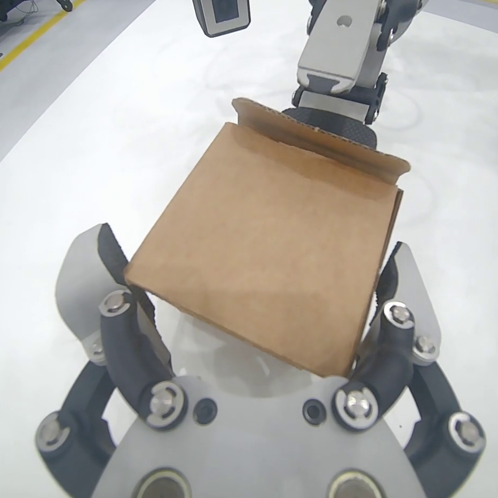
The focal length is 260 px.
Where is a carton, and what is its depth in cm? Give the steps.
Location: (268, 249)
Edges: (175, 194), (378, 274)
Size in the image = √((378 - 175)² + (274 - 194)²) = 218 px
Physical size ≈ 8.4 cm
Depth = focal length × physical size / size in the image = 260 × 8.4 / 218 = 10.0 cm
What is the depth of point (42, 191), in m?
0.193
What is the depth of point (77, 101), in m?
0.244
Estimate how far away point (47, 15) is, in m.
1.666
